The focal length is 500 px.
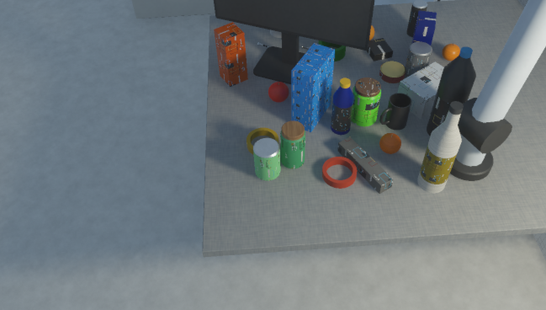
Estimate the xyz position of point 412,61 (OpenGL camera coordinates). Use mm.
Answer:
(464, 312, -1666)

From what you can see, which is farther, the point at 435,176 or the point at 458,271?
the point at 458,271

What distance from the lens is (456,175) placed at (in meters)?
1.433

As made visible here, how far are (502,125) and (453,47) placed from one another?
544mm

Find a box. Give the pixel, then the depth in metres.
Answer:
(312, 86), 1.425 metres

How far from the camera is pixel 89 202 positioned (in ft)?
7.272

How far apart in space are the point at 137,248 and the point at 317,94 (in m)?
1.054

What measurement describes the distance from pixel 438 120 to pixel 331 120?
313 millimetres

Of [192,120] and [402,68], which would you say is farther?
[192,120]

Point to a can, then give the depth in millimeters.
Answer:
(392,72), 1695 millimeters

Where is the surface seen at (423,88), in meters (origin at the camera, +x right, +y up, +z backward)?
(0.470, 0.209, -1.566)

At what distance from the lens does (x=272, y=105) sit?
165.4 centimetres

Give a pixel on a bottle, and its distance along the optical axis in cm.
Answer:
(453,87), 137.4 cm

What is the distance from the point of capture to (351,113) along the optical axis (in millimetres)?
1506

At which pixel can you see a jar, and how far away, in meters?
[366, 101], 1.492 meters

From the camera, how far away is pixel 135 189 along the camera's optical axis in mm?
2255

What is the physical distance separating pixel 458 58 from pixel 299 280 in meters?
1.036

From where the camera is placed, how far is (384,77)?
170.4cm

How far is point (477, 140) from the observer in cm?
131.2

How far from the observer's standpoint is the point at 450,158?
1299mm

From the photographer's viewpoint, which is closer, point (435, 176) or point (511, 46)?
point (511, 46)
